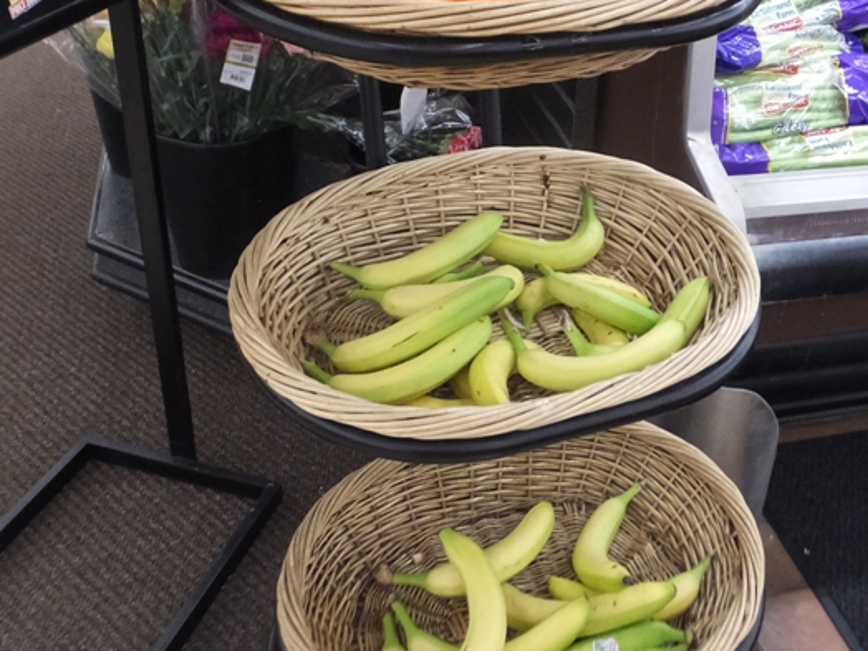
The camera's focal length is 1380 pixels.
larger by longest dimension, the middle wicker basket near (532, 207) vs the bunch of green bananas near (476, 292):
The middle wicker basket.
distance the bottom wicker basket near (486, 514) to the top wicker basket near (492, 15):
0.73 m.
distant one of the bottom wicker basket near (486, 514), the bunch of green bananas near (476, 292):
The bottom wicker basket.
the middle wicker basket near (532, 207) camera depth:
1.59 m.
